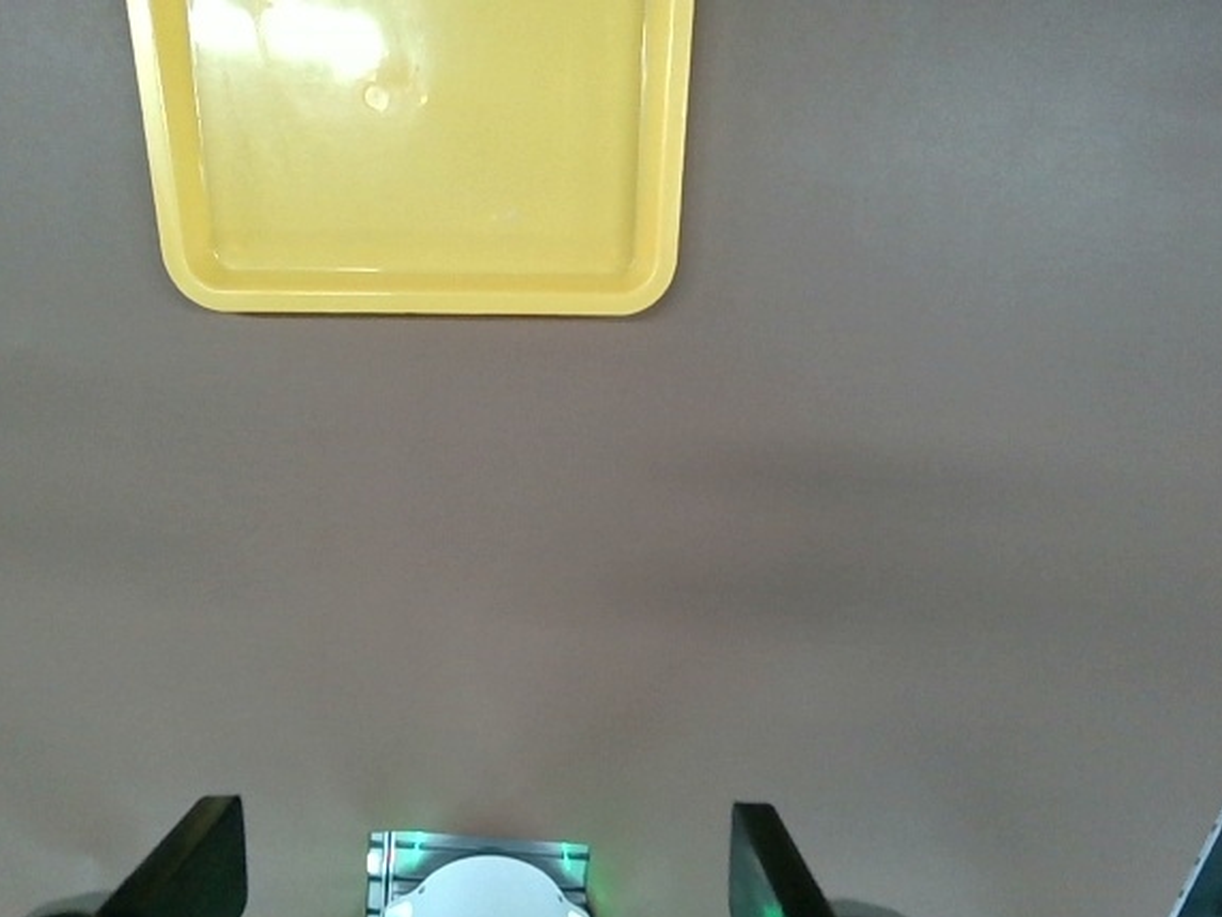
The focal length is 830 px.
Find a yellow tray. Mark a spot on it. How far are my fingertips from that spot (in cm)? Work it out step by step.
Where the fingertips would meet: at (495, 817), depth: about 16.4 cm
Yellow tray: at (421, 150), depth: about 53.8 cm
Forward = object depth - fingertip depth = 53.8 - 16.4 = 37.4 cm
Right of the fingertips: about -7.3 cm
Down from the fingertips: about -29.9 cm
Distance = sqrt(forward^2 + right^2 + down^2) = sqrt(37.4^2 + (-7.3)^2 + (-29.9)^2) = 48.4 cm
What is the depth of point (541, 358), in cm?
58.5
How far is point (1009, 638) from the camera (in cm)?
67.1
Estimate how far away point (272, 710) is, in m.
0.677
